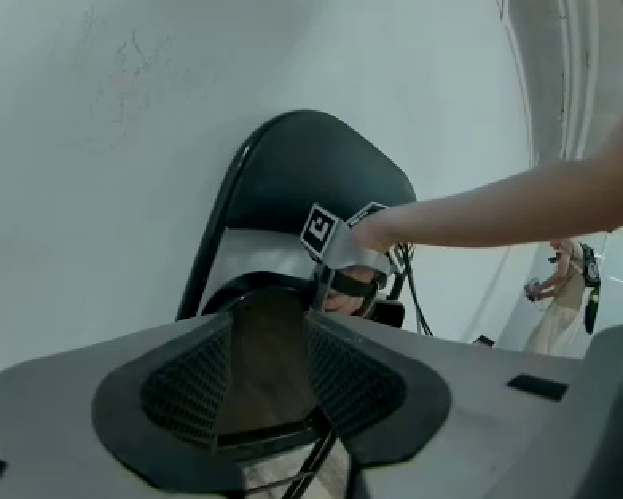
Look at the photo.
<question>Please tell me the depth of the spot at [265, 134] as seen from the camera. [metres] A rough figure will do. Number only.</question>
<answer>0.27</answer>
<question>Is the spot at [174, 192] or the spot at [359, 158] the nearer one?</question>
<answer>spot at [174, 192]</answer>
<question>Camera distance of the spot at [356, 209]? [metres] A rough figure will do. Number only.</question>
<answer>0.41</answer>
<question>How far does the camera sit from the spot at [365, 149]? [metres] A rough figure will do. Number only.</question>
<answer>0.38</answer>
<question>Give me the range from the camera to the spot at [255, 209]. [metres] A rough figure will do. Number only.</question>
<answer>0.30</answer>
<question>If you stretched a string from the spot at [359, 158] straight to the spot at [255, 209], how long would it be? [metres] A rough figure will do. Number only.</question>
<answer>0.19</answer>
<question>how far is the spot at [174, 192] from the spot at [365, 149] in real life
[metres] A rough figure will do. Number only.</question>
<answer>0.30</answer>
